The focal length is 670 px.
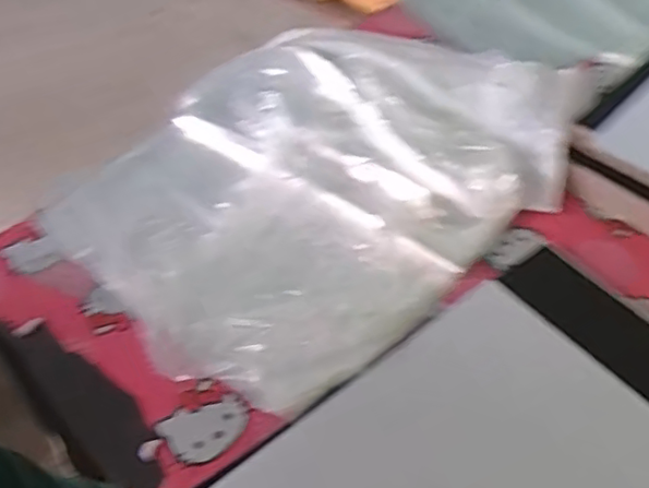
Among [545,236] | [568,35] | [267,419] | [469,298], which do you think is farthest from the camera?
[568,35]

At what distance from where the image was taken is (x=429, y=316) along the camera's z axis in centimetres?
72.4

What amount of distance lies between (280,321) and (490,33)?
79.5 centimetres

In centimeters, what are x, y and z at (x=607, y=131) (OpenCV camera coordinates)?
(34.8, -13.9, 83.1)

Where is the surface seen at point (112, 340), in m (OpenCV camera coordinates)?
(-0.229, 0.104, 0.719)

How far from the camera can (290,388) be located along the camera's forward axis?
26.53 inches

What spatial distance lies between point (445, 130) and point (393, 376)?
357mm

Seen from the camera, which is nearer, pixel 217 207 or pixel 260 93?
pixel 217 207

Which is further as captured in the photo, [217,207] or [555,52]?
[555,52]

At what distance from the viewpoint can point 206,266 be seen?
77.4cm

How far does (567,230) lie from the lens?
0.820m

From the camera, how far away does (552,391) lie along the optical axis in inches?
26.38

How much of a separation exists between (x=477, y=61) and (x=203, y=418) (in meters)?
0.665

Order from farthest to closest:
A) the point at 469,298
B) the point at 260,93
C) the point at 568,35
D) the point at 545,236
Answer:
the point at 568,35 > the point at 260,93 > the point at 545,236 > the point at 469,298

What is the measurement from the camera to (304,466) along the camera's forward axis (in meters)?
0.632

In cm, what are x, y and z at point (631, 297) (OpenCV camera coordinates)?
(34.4, 6.0, 76.7)

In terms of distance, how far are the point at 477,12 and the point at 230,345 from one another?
851 millimetres

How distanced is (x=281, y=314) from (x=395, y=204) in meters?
0.216

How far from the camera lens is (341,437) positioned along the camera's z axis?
650 mm

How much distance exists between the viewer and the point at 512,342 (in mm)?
683

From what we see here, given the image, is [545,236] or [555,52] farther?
[555,52]

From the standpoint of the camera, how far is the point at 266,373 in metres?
0.679

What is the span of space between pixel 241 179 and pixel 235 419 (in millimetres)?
321
